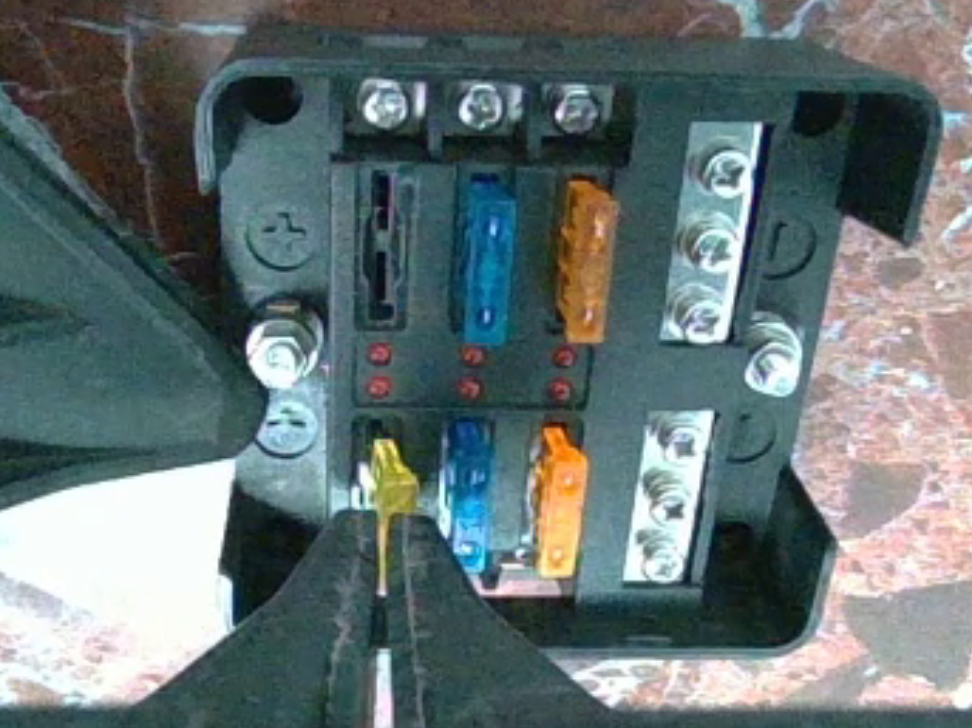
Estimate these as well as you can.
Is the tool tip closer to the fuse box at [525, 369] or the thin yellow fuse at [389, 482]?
The thin yellow fuse.

